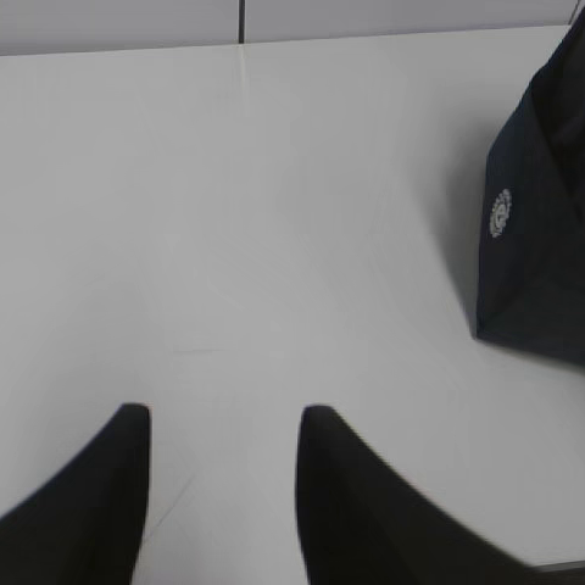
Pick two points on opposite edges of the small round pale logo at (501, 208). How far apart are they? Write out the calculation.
Physical span ≈ 3.4 cm
Endpoints: (494, 238), (506, 189)
Span in the image = √((506 - 494)² + (238 - 189)²) = 50 px
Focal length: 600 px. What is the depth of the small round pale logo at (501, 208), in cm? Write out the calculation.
Depth = focal length · physical span / span in the image = 600 · 3.4 / 50 = 40.8 cm
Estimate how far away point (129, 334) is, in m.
0.422
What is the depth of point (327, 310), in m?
0.435
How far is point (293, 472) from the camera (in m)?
0.354
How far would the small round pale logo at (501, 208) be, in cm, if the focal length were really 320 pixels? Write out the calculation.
Depth = focal length · physical span / span in the image = 320 · 3.4 / 50 = 21.8 cm
